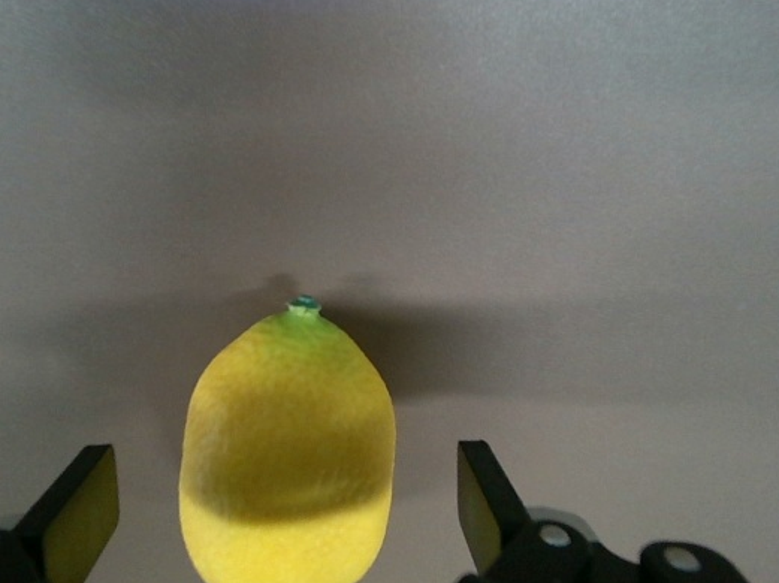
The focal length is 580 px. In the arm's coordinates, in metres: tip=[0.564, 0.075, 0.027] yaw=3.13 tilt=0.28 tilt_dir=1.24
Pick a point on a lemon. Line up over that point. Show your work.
Lemon: pixel (290, 423)
Spot straight below the gripper: (288, 450)
Error right in the image ≈ 0.004 m
Error up in the image ≈ 0.025 m
Image right, in the arm's axes = (cos(yaw), sin(yaw)) = (cos(3.13), sin(3.13)) = (-1.000, 0.012)
Image up, in the arm's axes = (-sin(yaw), cos(yaw)) = (-0.012, -1.000)
Move = error right × image right + error up × image up = 0.004 × (-1.000, 0.012) + 0.025 × (-0.012, -1.000) = (-0.004, -0.025) m
New position = tip + move = (0.564, 0.075) + (-0.004, -0.025) = (0.560, 0.050) m
Length of the move = √((-0.004)² + (-0.025)²) = 0.025 m
Already lined up (within 0.02 m)? 0.025 ≥ 0.02, so no
